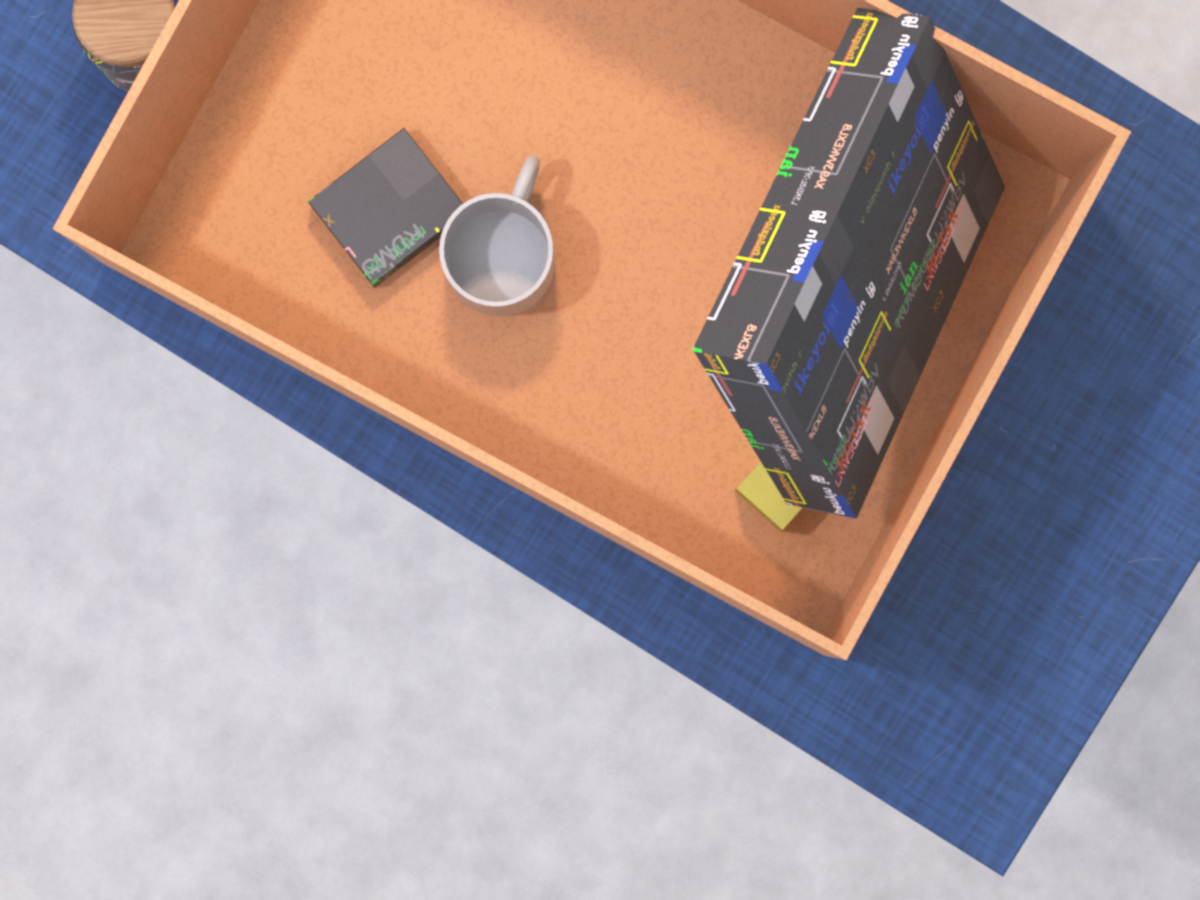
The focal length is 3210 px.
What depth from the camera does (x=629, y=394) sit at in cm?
234.7

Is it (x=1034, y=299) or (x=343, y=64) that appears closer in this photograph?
(x=1034, y=299)

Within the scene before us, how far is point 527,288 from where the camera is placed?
7.701 ft

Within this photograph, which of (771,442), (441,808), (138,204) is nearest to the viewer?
(771,442)

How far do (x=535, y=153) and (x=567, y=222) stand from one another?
0.056 meters

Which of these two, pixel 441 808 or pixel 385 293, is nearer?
pixel 385 293

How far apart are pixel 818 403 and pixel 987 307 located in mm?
301

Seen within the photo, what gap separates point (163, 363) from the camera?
10.519 feet

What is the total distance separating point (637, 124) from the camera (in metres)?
2.357

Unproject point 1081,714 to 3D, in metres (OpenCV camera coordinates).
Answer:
(0.351, 0.193, 2.338)

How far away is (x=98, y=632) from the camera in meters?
3.193

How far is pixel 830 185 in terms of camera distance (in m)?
2.084

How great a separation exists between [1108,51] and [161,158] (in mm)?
1238

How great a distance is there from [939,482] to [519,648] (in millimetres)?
1121

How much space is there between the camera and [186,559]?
319.6cm

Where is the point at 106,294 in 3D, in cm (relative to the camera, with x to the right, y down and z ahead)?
(-36.2, -11.4, 235.5)

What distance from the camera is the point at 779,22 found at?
2.359 meters
